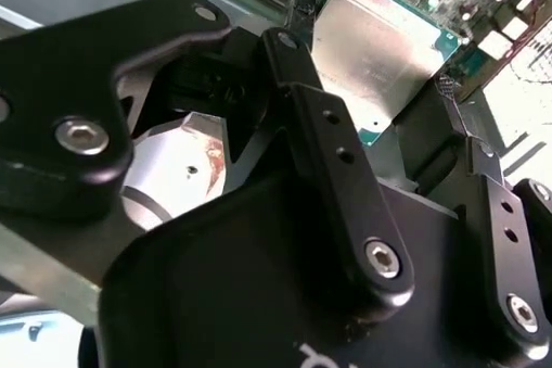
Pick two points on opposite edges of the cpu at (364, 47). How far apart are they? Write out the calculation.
Physical size ≈ 4.5 cm
Endpoints: (321, 9), (415, 93)
Apparent size = √((415 − 321)² + (93 − 9)²) = 126 px
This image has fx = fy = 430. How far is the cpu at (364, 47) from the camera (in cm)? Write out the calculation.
Depth = focal length × physical size / apparent size = 430 × 4.5 / 126 = 15.4 cm
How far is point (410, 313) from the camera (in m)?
0.074
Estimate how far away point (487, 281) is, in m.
0.081
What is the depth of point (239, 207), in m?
0.074
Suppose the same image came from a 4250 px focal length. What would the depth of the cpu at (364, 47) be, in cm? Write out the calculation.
Depth = focal length × physical size / apparent size = 4250 × 4.5 / 126 = 151.8 cm
